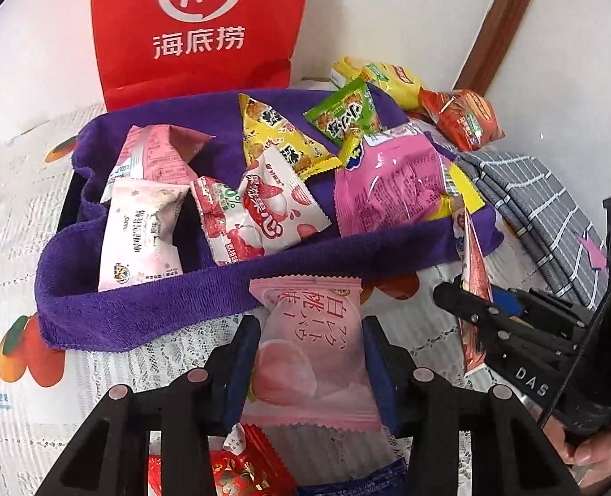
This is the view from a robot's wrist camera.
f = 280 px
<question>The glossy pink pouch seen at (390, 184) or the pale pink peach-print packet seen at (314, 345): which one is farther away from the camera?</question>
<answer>My answer is the glossy pink pouch.</answer>
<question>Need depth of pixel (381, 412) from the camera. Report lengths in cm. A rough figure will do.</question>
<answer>8 cm from the camera.</answer>
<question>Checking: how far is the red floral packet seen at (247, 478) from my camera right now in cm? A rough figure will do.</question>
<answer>Maybe 8 cm.</answer>
